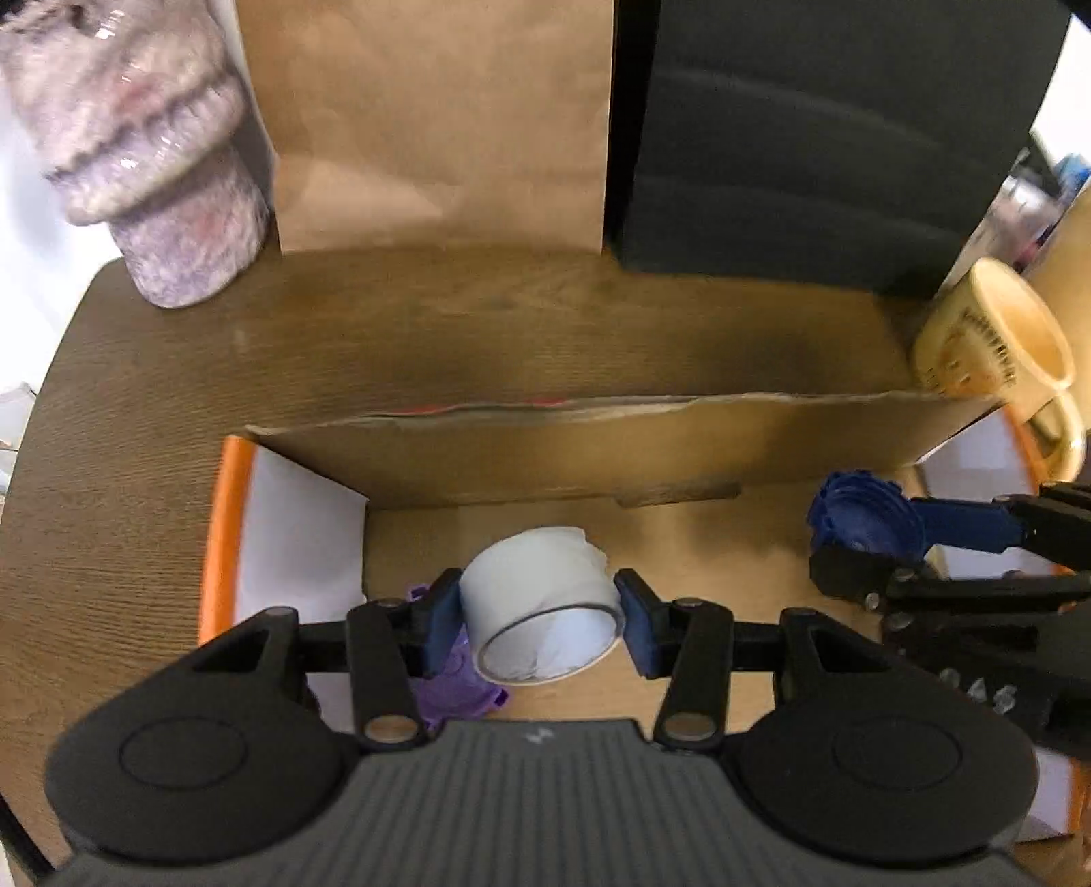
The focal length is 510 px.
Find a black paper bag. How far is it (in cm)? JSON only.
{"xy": [819, 136], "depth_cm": 19.6}
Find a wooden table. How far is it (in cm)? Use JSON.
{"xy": [137, 382], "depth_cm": 24.3}
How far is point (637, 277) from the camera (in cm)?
28.2
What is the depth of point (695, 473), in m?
0.209
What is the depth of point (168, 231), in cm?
21.9
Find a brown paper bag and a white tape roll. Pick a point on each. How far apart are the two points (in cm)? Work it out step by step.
Brown paper bag: pixel (437, 123), depth ≈ 22.3 cm
White tape roll: pixel (539, 594), depth ≈ 12.2 cm
Offset across the image ≈ 21.6 cm
Depth offset = 22.3 - 12.2 = 10.1 cm
Total distance = √(offset across the image² + depth offset²) = √(21.6² + 10.1²) = 23.8 cm
